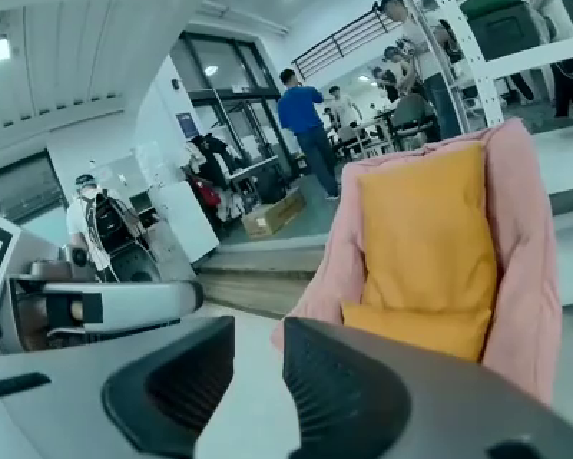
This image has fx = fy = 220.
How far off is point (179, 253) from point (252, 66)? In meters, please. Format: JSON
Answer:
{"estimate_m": 5.308}
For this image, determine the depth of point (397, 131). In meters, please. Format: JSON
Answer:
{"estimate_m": 2.193}
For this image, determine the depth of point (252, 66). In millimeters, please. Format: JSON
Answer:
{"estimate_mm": 4866}
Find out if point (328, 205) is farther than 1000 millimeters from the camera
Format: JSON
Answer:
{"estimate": true}
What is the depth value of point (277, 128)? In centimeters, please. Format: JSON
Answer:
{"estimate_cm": 520.8}
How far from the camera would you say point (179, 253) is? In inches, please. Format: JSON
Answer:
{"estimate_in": 95.8}
